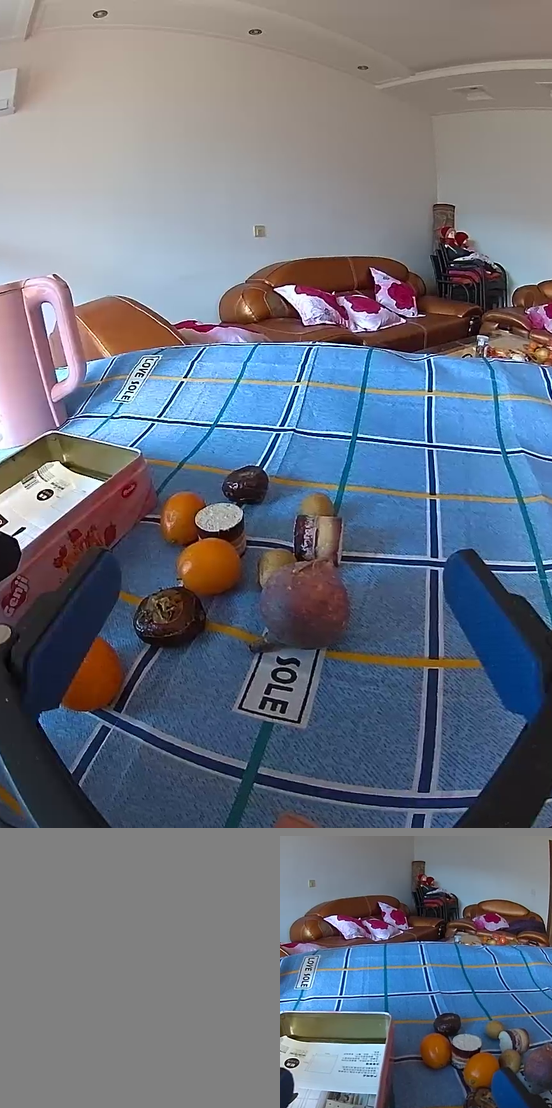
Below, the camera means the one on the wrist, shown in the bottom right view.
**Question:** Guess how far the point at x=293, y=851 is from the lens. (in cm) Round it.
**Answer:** I'd say 222 cm.

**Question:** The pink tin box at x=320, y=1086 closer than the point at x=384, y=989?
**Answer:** yep

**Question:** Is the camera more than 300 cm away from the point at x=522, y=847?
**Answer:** yep

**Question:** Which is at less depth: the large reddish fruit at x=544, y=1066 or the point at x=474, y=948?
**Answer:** The large reddish fruit at x=544, y=1066 is closer.

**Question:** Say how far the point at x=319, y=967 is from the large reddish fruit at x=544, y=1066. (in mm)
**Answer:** My estimate is 422 mm.

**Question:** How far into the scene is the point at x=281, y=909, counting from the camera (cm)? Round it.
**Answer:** The point at x=281, y=909 sits about 223 cm away.

